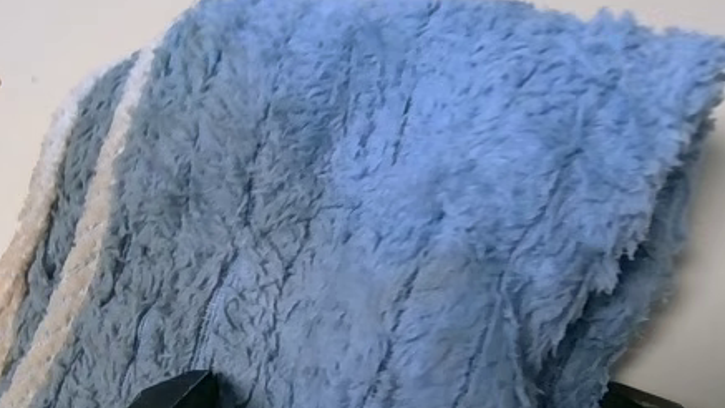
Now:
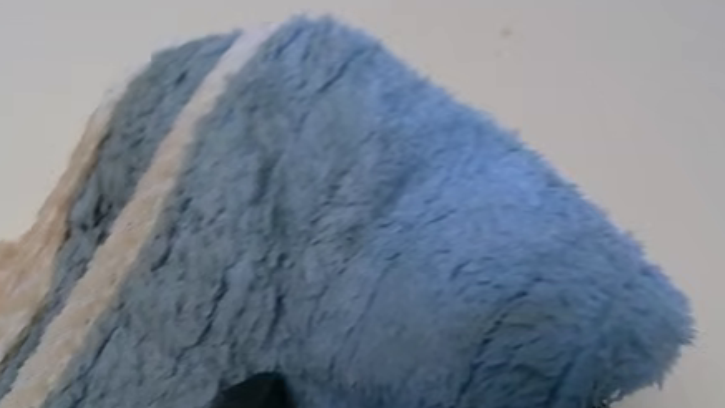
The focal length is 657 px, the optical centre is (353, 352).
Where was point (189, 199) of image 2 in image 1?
moved
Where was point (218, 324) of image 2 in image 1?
moved
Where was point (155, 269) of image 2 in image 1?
moved
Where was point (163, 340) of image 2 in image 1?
moved
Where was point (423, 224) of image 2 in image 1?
moved
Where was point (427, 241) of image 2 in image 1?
moved
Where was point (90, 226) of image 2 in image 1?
moved
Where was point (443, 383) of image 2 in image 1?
moved
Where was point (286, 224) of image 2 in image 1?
moved
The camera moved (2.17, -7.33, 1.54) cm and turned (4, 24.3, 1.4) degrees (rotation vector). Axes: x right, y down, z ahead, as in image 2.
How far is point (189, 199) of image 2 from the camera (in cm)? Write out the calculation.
In image 1: it moved, so can't triangulate
Depth ≈ 10.9 cm
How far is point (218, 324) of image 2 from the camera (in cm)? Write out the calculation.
In image 1: it moved, so can't triangulate
Depth ≈ 10.7 cm
